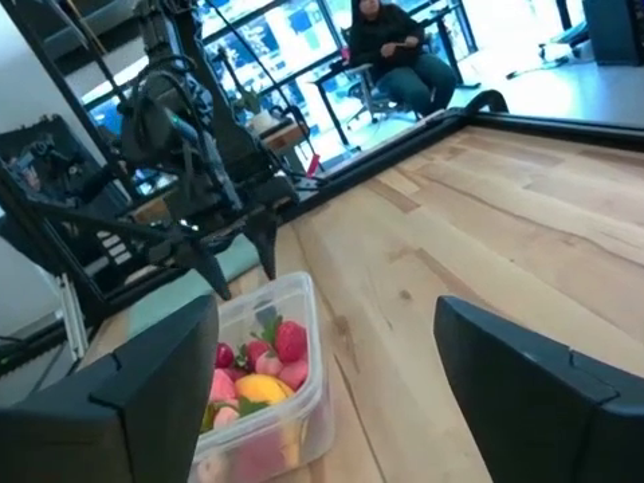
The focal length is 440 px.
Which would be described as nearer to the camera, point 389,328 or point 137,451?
point 137,451

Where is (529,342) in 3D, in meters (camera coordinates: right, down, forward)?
(0.038, 0.019, 0.082)

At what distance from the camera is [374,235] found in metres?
0.561

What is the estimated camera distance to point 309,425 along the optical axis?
0.283m

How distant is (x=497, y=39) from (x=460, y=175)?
13.752 feet

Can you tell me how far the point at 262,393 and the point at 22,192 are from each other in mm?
539

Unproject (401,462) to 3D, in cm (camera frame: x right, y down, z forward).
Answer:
(4.8, 13.5, 27.0)

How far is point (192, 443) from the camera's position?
0.085 metres

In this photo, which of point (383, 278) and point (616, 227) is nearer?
point (616, 227)

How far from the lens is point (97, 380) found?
6.2 centimetres

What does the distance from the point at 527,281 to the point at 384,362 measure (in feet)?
0.437

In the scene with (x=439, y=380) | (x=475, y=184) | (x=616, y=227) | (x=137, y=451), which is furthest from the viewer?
(x=475, y=184)

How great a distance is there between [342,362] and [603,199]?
279 mm

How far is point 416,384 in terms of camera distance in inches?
12.50

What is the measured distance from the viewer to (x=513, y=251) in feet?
1.327

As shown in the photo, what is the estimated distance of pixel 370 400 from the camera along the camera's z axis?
32.3 cm

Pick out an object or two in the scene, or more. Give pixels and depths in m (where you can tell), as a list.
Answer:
- seated person [396,54]
- tupperware [259,376]: 0.332 m

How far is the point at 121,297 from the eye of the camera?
2.482 ft
